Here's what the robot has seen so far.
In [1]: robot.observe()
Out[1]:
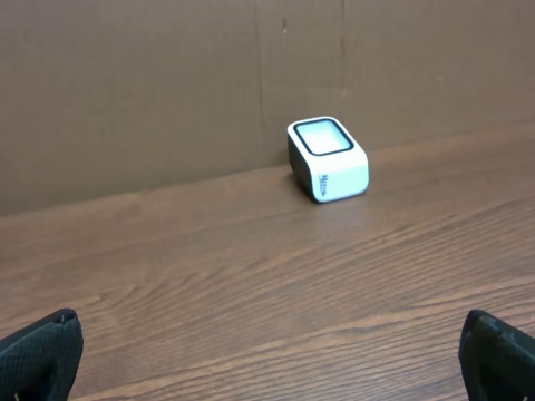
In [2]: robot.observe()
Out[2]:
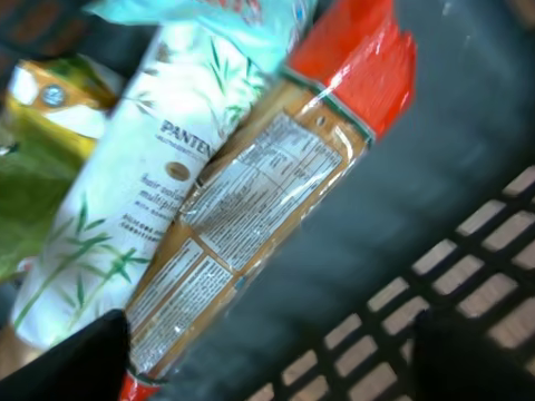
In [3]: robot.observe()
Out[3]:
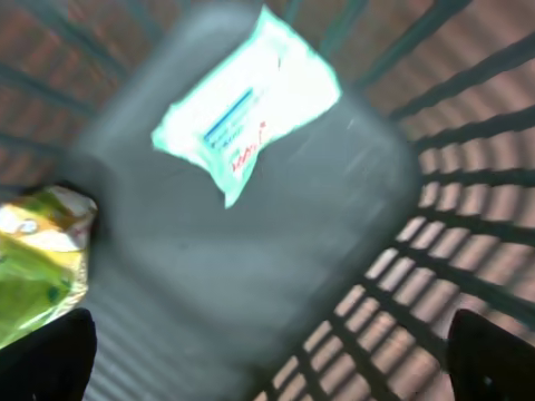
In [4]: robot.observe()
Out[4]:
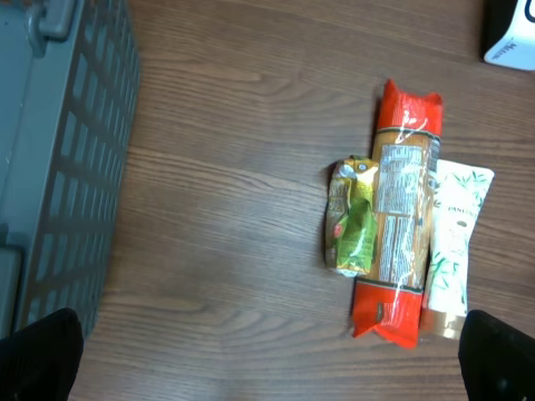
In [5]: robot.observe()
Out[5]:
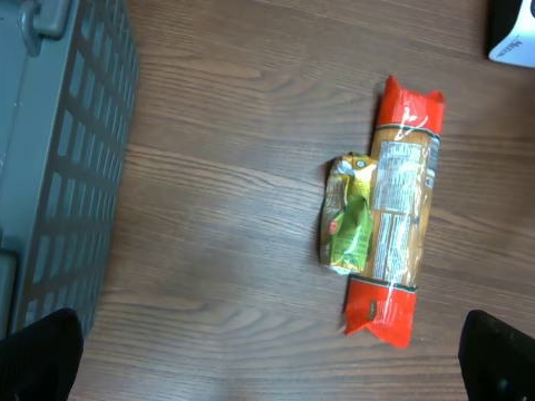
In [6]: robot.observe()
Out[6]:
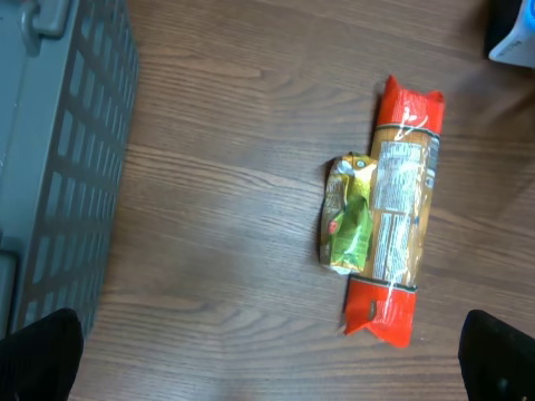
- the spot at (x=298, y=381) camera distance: 16.5 inches
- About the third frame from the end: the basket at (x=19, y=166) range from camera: 6.6 inches
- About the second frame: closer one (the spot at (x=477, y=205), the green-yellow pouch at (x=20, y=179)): the green-yellow pouch at (x=20, y=179)
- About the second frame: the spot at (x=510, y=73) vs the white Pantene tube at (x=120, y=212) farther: the spot at (x=510, y=73)
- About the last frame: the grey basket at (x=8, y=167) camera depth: 6.8 inches
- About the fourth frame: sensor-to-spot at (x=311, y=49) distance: 18.2 inches
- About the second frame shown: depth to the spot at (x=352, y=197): 9.3 inches
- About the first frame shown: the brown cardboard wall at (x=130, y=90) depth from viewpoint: 22.2 inches
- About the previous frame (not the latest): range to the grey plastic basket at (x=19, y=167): 6.9 inches
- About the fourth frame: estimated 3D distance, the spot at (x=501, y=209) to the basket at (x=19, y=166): 20.5 inches
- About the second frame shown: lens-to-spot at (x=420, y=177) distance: 9.3 inches
